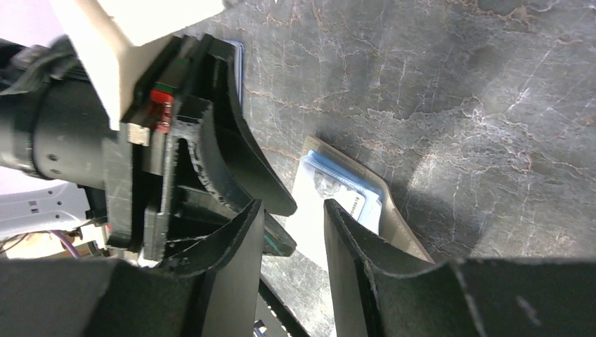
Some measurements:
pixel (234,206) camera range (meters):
0.15
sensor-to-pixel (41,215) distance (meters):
0.41
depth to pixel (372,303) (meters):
0.05
